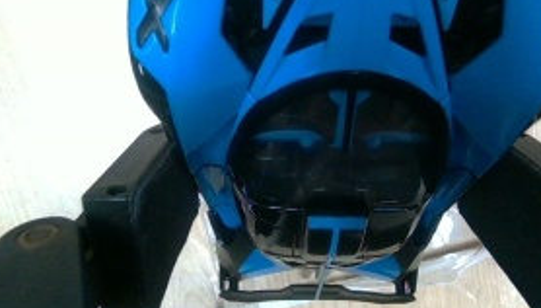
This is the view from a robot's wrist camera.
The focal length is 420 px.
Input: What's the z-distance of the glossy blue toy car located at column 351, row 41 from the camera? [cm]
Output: Depth: 5.4 centimeters.
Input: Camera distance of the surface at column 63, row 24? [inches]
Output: Depth: 8.1 inches.
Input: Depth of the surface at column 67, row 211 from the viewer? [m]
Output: Close to 0.235 meters.
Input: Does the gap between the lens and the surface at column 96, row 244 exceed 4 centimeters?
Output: Yes
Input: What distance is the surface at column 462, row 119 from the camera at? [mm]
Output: About 63 millimeters from the camera.
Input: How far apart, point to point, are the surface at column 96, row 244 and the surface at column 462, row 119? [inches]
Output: roughly 2.4 inches
